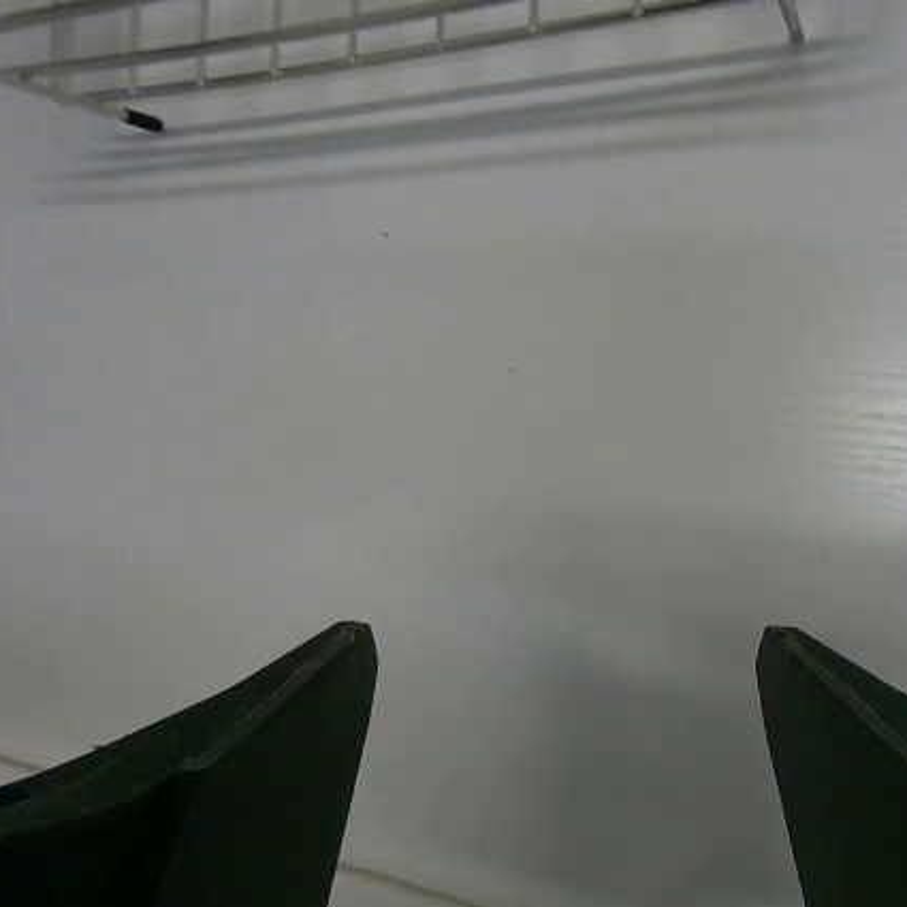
Teleop check — nudging the hand 20 inches forward, would it still be short of the dish rack at (92,54)? Write 1 for yes and 0 for no. 0
Compute the lateral displacement of the dish rack at (92,54) from the center of the fingertips. Left by 7.2 inches.
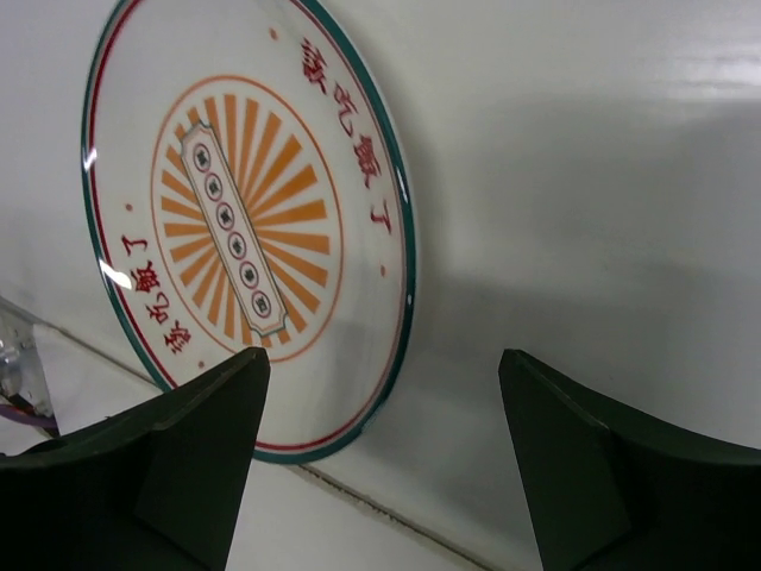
Teleop check — nudging the hand 1.6 inches forward, would it still be short of the glossy glazed plate at (244,173)? Write 1 for yes and 0 for no. 1
Compute the lateral displacement of the glossy glazed plate at (244,173) from the center of the fingertips. Left by 2.3 inches.
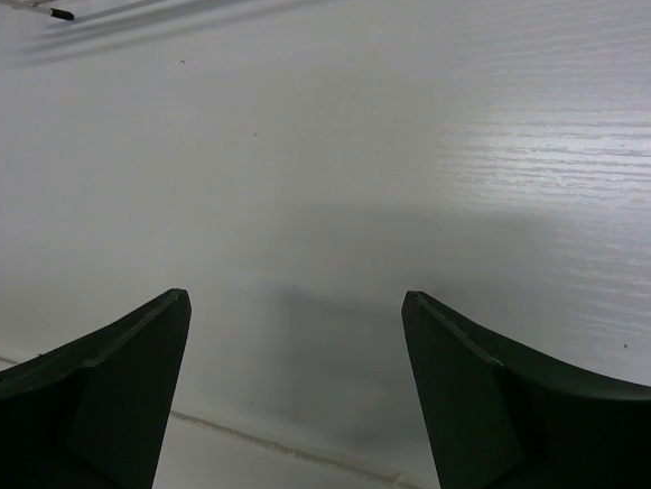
Teleop check — nudging the hand 4.5 inches forward, would it still be short of the dish rack at (29,1)? Write 1 for yes and 0 for no. 1
Compute the lateral displacement of the dish rack at (29,1) from the center of the fingertips. Left by 7.1 inches.
